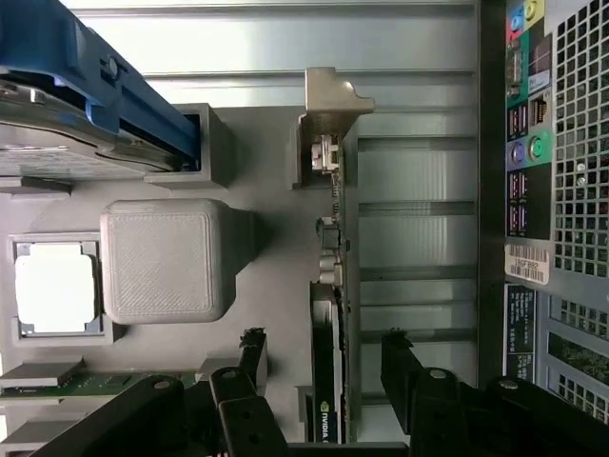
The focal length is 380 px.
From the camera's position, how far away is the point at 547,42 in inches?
6.90

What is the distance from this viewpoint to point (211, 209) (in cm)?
8.5

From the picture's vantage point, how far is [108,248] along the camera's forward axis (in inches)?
3.30

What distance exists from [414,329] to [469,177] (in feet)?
0.327

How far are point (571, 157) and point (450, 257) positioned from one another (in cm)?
8.7

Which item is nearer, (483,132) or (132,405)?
(132,405)

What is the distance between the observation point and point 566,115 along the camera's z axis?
165 mm

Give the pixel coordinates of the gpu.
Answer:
(329,313)

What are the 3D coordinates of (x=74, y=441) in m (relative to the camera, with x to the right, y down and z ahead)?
(-0.046, 0.042, 0.074)

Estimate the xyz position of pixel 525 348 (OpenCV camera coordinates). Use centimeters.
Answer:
(13.0, 6.8, 21.6)

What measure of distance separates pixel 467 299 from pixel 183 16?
24.4 cm

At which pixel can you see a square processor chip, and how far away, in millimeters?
[54,285], 207 millimeters

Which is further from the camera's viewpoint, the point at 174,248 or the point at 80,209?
the point at 80,209

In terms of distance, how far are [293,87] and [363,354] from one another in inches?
6.70

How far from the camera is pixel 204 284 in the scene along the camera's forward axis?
8.4cm

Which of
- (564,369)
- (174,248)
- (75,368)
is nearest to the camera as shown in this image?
(174,248)

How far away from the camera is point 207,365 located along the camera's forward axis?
8.52 inches

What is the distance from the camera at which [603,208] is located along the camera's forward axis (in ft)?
0.481

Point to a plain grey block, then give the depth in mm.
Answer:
(166,258), 83 mm

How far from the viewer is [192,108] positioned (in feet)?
0.596
